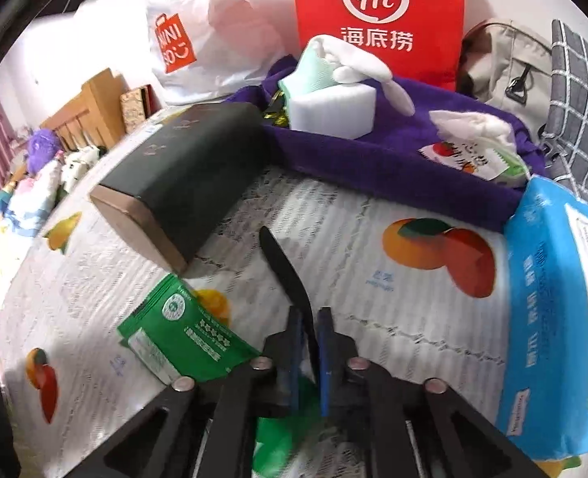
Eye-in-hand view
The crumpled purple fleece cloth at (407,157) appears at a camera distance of 14.5 cm.
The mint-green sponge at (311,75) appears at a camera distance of 20.4 cm.
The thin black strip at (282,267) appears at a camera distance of 14.5 cm.
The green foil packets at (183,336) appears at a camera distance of 12.3 cm.
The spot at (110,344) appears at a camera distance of 12.4 cm.
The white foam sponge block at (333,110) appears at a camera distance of 18.1 cm.
